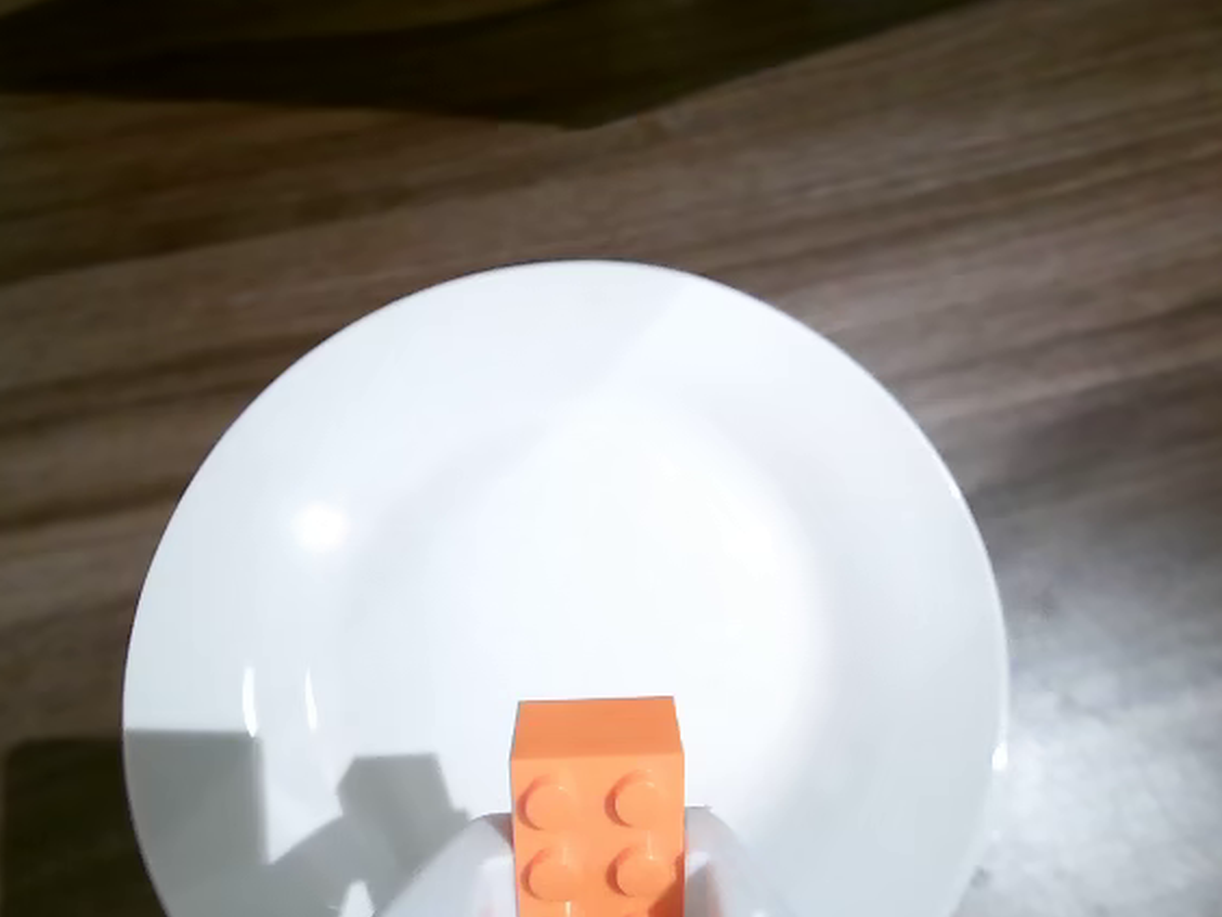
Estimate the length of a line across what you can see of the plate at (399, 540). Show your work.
True span ≈ 16.4 cm
Edge pixels: (131, 647), (1004, 632)
Span in the image = √((1004 - 131)² + (647 - 632)²) = 873 px
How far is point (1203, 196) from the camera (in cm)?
19.9
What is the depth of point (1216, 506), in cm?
16.6
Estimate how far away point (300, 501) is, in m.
0.16
